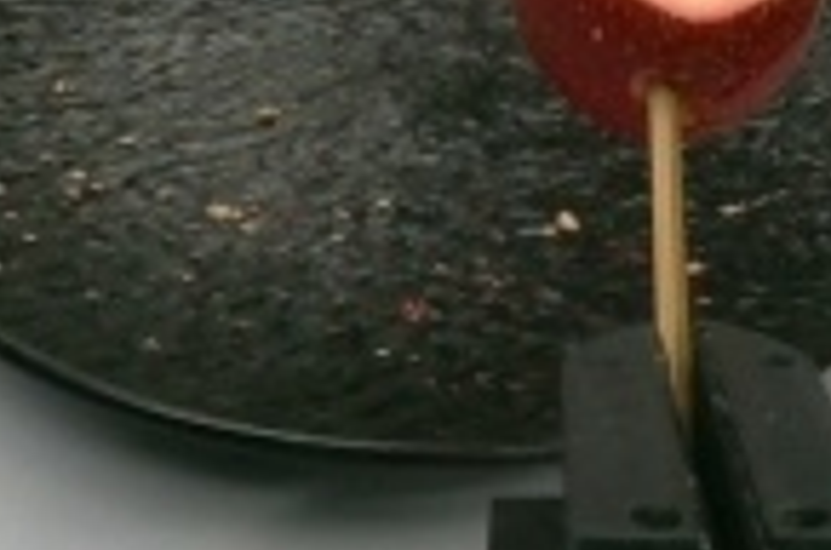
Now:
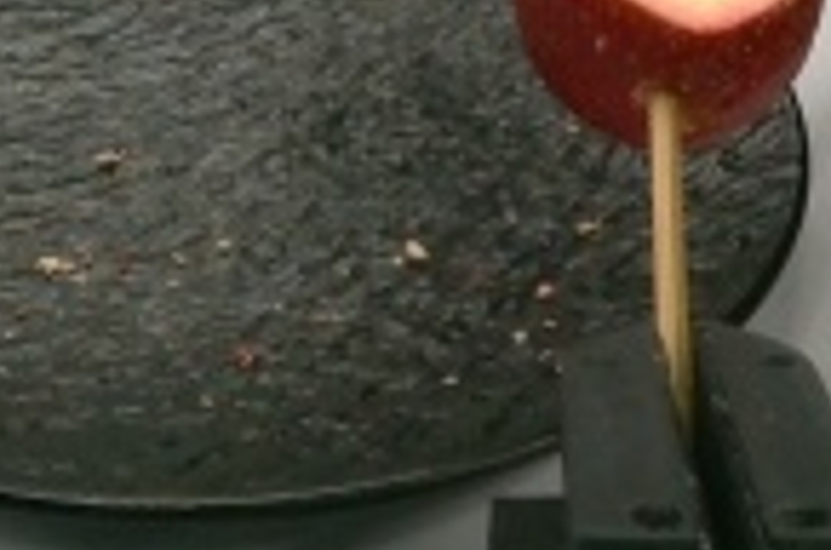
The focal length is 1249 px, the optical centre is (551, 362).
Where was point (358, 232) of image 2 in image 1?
[509, 200]
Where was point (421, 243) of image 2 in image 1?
[571, 215]
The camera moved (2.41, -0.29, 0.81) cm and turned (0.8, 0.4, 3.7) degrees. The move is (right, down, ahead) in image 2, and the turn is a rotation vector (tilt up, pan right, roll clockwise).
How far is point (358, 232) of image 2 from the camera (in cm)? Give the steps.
Match in image 1: (509, 200)
Lens distortion: small
Without the rotation = (509, 200) rotated by (-0.8, -0.4, -3.7) degrees = (491, 221)
Parallax in x = 491 - 358 = 133 px
Pixels from centre = 491 - 551 = -60 px
Depth = (focal length · move right - pixels from centre · move ahead) / parallax = (1249 · 2.41 - (-60) · 0.81) / 133 = (3010.09 - (-48.6)) / 133 = 3058.69 / 133 = 23.0 cm
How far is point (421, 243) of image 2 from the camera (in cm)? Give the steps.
Match in image 1: (571, 215)
Lens distortion: small
Without the rotation = (571, 215) rotated by (-0.8, -0.4, -3.7) degrees = (553, 232)
Parallax in x = 553 - 421 = 132 px
Pixels from centre = 553 - 551 = 2 px
Depth = (focal length · move right - pixels from centre · move ahead) / parallax = (1249 · 2.41 - 2 · 0.81) / 132 = (3010.09 - 1.62) / 132 = 3008.47 / 132 = 22.8 cm
